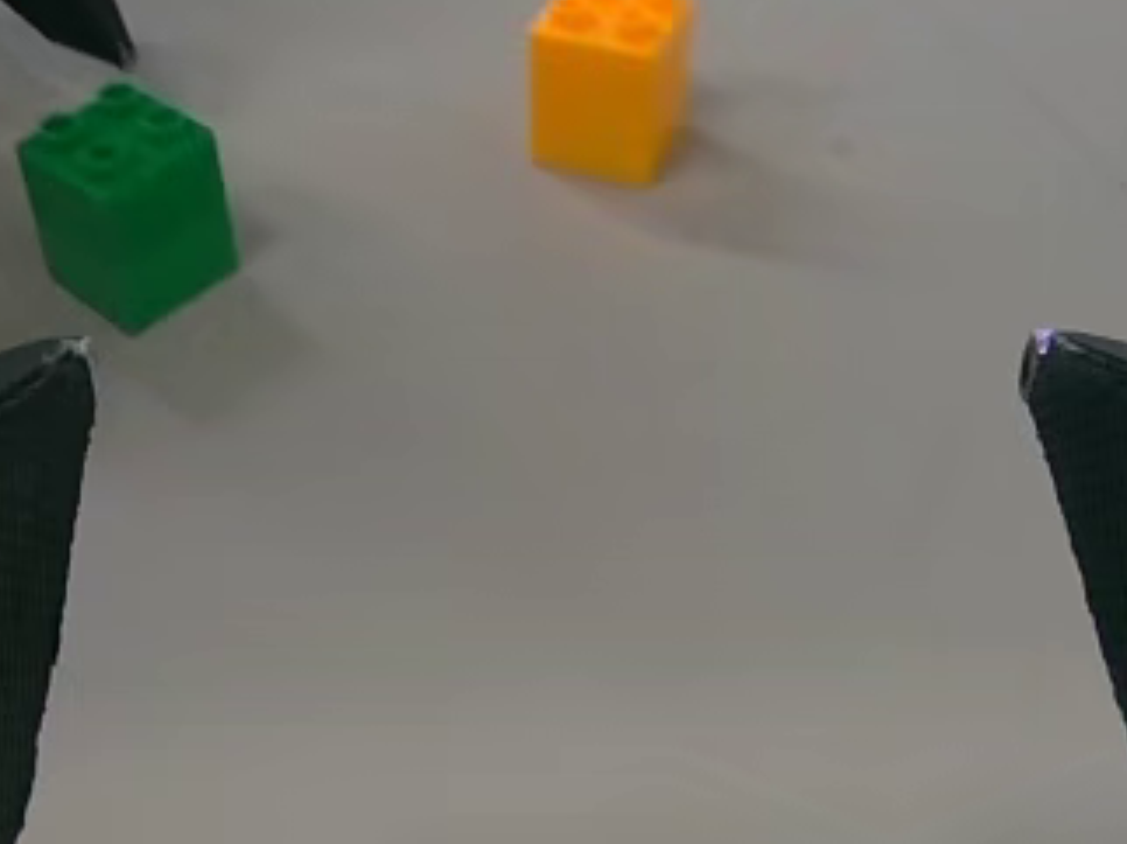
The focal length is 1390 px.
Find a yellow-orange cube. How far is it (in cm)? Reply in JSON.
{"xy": [607, 36], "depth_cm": 32.2}
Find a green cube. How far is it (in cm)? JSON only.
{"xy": [124, 176], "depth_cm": 28.6}
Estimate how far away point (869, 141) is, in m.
0.346
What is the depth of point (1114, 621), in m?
0.089
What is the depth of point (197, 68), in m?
0.381
